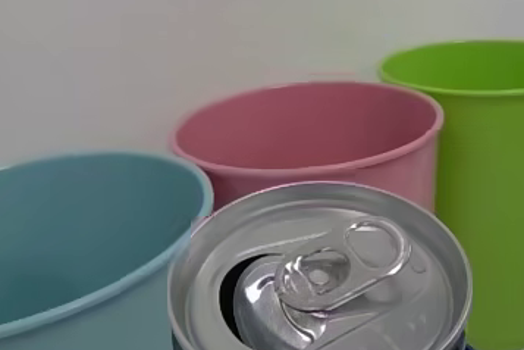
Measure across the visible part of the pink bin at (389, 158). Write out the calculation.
Physical size ≈ 15.3 cm
Opposite edges: (172, 142), (435, 146)
Apparent size = sqrt((435 - 172)^2 + (146 - 142)^2) = 263 px
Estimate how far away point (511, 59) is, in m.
0.51
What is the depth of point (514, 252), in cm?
42.5
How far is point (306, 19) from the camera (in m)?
0.47
